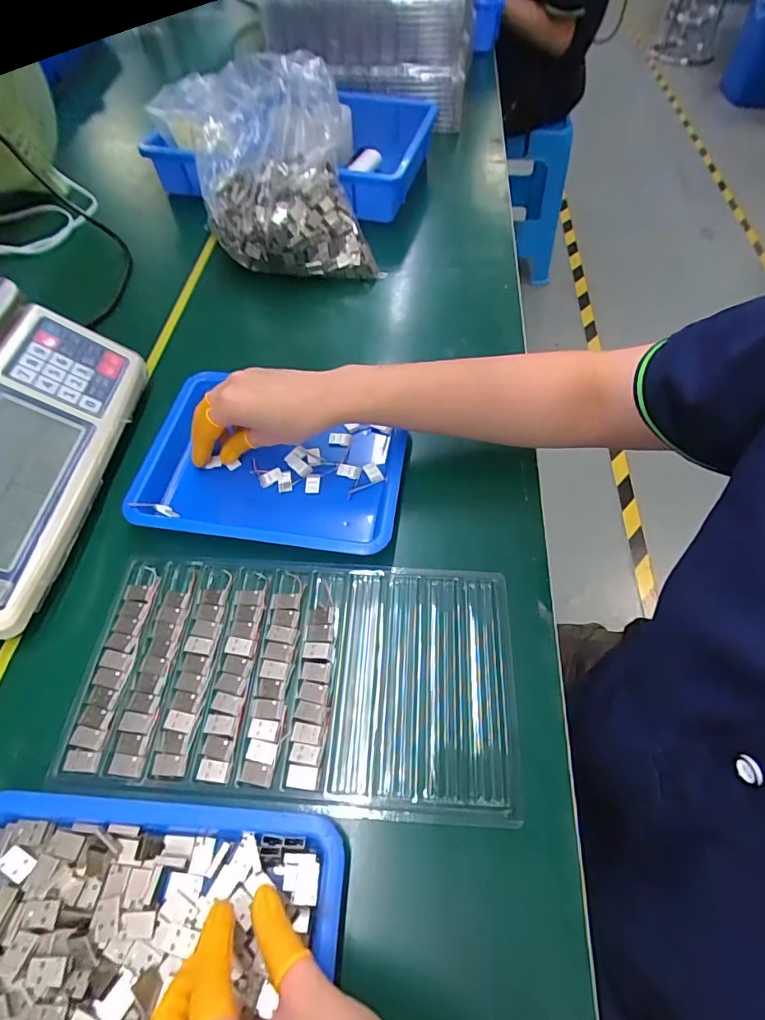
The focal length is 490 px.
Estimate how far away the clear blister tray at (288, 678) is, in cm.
34.2
